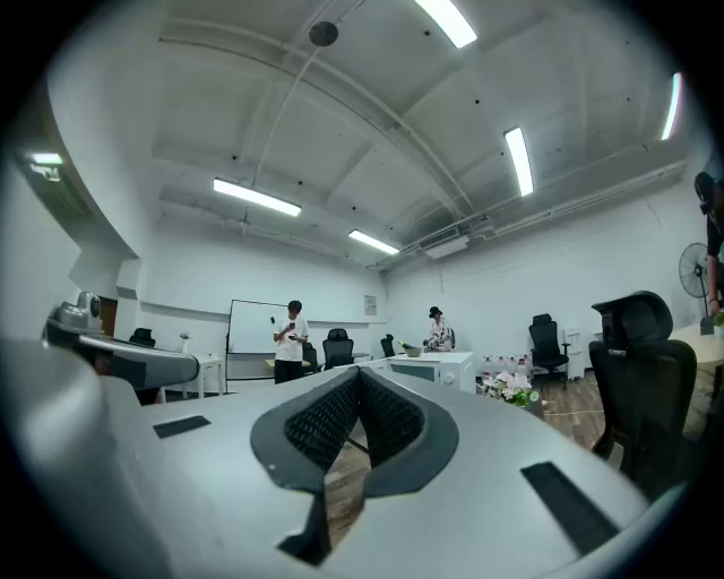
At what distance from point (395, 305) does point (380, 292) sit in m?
0.641

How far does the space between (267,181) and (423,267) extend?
4151 millimetres

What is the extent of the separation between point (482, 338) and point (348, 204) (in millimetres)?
3969

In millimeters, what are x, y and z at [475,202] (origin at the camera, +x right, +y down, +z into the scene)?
(2490, -1861, 3152)

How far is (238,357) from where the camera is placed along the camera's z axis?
259.5 cm

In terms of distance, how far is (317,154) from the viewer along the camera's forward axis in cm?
211.3

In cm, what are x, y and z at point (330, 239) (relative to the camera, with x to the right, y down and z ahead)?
(-78.1, -117.1, 404.4)

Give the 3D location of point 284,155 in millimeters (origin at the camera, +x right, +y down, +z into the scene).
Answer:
(-1167, -1964, 2044)

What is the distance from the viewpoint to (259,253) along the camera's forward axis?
3267mm

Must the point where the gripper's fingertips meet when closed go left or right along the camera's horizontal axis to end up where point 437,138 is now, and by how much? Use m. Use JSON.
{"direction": "right", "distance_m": 1.119}

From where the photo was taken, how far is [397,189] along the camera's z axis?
2865mm

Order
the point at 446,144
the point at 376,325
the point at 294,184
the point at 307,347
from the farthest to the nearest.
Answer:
the point at 376,325
the point at 307,347
the point at 294,184
the point at 446,144

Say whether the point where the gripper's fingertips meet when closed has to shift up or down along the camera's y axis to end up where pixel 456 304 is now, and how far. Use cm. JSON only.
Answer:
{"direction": "down", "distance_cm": 36.7}

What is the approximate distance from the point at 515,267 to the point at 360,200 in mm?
3458

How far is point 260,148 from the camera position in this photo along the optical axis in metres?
1.819

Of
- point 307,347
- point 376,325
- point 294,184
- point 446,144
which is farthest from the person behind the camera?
point 376,325

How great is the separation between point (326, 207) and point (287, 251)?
4.714ft

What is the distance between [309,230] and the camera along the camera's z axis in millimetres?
3703

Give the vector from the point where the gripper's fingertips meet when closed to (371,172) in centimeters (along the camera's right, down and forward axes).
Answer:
(15.0, -194.4, 240.0)

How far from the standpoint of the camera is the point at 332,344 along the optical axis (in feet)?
9.572

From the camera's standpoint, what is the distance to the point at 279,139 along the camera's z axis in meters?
1.794

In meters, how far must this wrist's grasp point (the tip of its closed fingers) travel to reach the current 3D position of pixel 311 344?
3.875

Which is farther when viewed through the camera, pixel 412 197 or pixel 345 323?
pixel 345 323

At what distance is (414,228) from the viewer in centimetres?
400.1

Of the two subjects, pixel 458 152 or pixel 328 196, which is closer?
pixel 458 152

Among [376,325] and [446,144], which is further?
[376,325]

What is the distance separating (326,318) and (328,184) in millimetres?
2874
